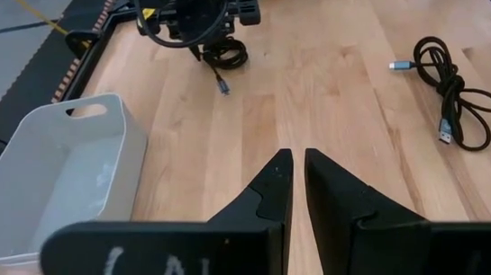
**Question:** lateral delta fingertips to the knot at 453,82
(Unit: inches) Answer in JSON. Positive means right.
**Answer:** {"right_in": 8.3}

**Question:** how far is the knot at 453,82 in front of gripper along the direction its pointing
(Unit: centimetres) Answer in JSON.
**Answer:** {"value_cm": 25.2}

